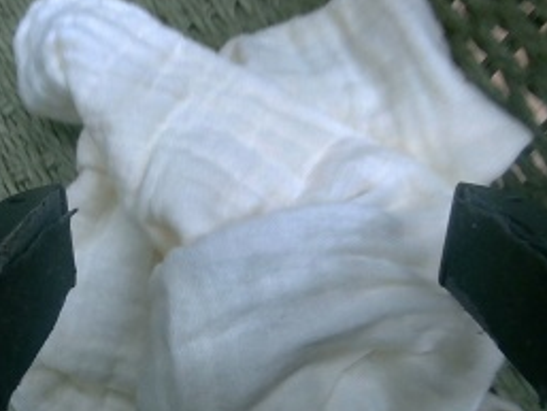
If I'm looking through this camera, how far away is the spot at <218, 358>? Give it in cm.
The camera is 9.0 centimeters from the spot at <218, 358>.
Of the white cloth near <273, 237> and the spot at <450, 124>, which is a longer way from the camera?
The farther one is the spot at <450, 124>.
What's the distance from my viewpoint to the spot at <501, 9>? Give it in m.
About 0.120 meters.
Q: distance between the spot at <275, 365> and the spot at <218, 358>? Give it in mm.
~12 millimeters
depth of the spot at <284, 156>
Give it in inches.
4.7 inches, roughly.
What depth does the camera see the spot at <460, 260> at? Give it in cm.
9.3 centimeters.
